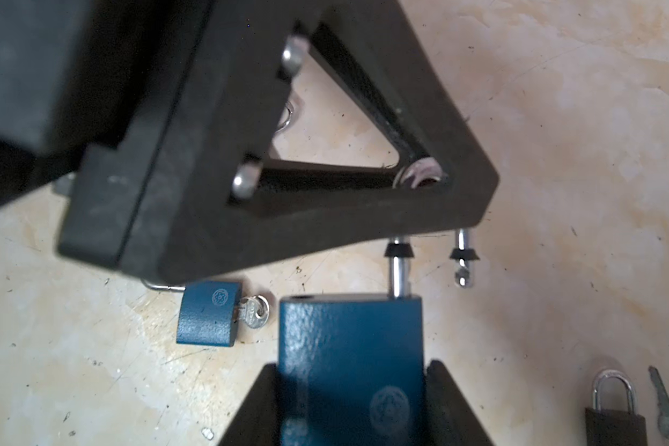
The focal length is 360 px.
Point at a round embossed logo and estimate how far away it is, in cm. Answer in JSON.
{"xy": [388, 409], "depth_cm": 8.5}
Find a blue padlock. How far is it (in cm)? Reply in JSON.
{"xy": [352, 382], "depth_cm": 8.5}
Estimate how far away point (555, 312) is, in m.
0.238
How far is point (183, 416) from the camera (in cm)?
22.7
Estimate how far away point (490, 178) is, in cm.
9.6
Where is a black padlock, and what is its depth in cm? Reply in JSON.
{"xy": [616, 429], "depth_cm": 21.1}
